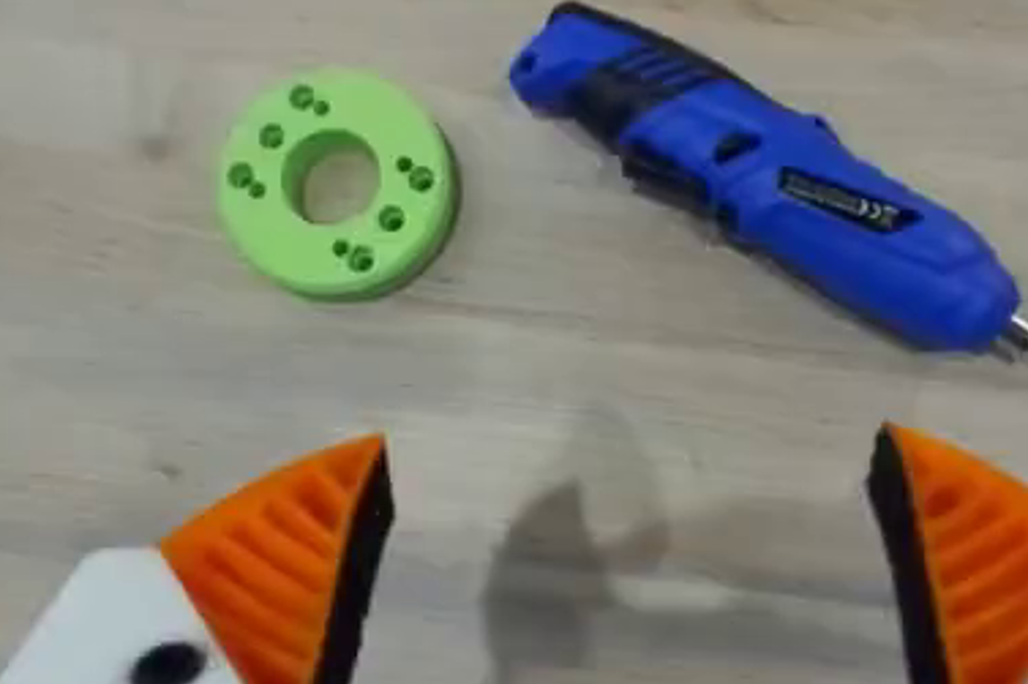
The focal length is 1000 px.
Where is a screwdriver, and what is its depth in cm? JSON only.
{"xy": [773, 173], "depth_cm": 35.4}
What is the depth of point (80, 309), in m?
0.395
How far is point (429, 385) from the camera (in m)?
0.388
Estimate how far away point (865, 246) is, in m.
0.349
